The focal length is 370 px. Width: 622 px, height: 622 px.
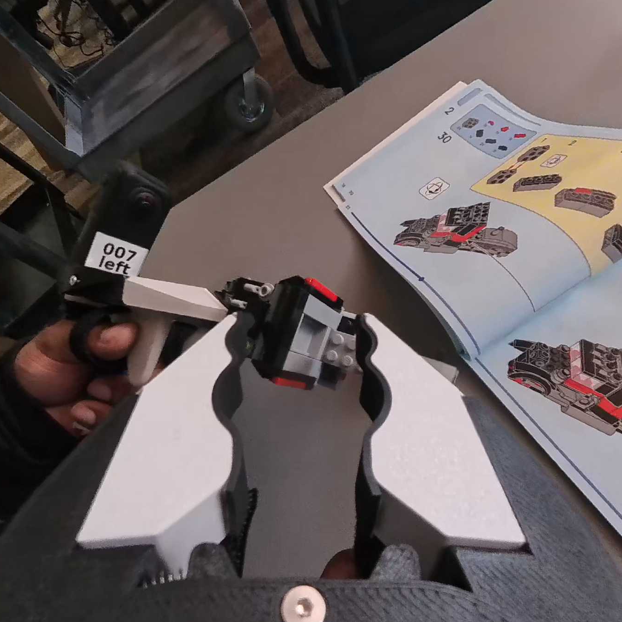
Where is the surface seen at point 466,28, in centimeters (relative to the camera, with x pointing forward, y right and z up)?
(32.4, 12.1, 21.5)

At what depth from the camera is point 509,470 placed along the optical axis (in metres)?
0.073

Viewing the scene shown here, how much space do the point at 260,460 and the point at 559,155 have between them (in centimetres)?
25.2

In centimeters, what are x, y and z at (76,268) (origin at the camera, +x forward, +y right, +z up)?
(21.0, -13.1, 2.1)

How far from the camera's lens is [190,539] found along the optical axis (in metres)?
0.061

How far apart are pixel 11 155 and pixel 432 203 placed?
222.8cm

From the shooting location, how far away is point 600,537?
15.7cm

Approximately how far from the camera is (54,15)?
10.286ft

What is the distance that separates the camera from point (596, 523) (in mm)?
160

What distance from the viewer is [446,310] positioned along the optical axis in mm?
193

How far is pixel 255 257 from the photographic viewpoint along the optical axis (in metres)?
0.314

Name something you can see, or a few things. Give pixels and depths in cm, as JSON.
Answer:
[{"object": "open instruction booklet", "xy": [533, 295], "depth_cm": 18.6}, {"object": "model", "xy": [298, 338], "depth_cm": 15.3}, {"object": "table", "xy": [485, 31], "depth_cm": 31.4}, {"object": "wheeled cart", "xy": [171, 50], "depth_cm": 178.5}]

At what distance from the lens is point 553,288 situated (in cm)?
18.6

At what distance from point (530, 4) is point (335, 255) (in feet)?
0.764
